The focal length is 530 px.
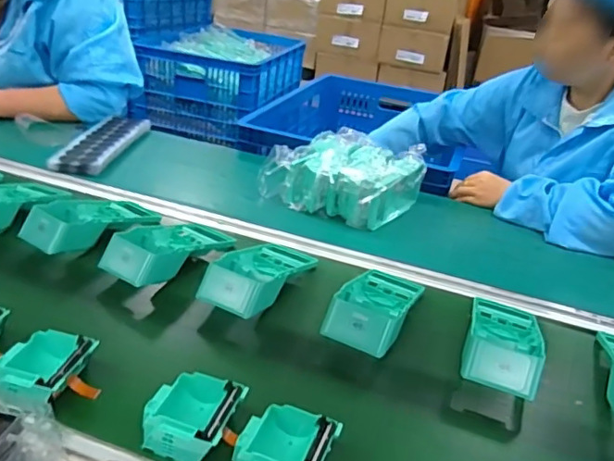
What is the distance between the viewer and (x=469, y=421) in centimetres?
56.6

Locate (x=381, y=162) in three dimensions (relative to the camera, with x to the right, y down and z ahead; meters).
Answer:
(0.133, -0.121, 0.955)

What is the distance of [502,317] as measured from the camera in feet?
2.270

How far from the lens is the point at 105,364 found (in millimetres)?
562

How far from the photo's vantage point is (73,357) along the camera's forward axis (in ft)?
1.651

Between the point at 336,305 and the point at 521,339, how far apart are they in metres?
0.239

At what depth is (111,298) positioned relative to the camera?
658 mm

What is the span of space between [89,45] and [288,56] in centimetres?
115.6

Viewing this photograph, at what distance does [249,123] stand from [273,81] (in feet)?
3.185

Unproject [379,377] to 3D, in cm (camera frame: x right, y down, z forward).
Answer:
(8.2, 16.6, 59.5)

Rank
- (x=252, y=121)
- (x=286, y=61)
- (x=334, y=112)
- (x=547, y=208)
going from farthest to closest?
(x=286, y=61) > (x=334, y=112) > (x=252, y=121) > (x=547, y=208)

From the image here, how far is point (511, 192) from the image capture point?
101.9 cm

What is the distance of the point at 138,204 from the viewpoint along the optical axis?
871 mm

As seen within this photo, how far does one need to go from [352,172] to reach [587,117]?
49.5 centimetres

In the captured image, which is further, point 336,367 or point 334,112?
point 334,112

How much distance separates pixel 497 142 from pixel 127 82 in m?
0.853

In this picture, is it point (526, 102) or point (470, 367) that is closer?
point (470, 367)

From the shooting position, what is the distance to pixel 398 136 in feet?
4.102

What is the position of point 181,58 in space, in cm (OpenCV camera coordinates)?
(-45.0, -61.3, 192.0)

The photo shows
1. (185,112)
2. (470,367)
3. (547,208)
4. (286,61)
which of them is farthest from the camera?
(286,61)

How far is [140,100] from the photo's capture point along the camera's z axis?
2022 millimetres

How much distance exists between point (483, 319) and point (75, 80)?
999mm

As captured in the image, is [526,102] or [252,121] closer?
[526,102]
